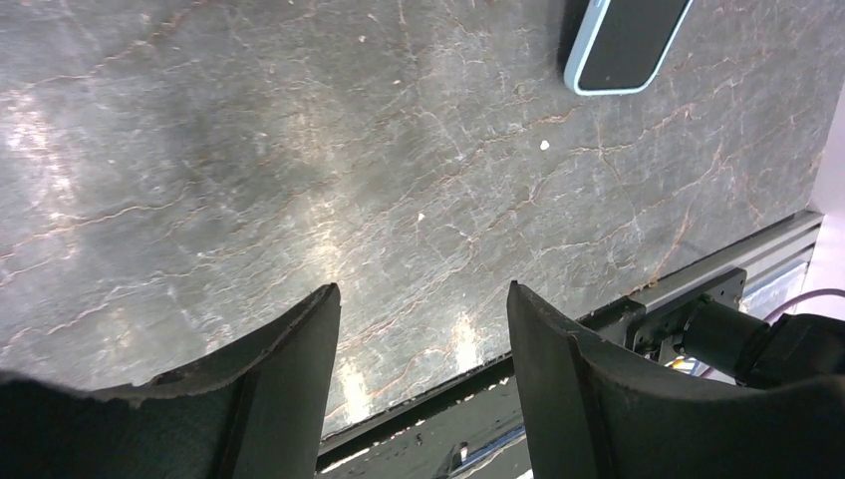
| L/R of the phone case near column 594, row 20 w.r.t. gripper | right |
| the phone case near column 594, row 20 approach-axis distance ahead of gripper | 17.3 centimetres |
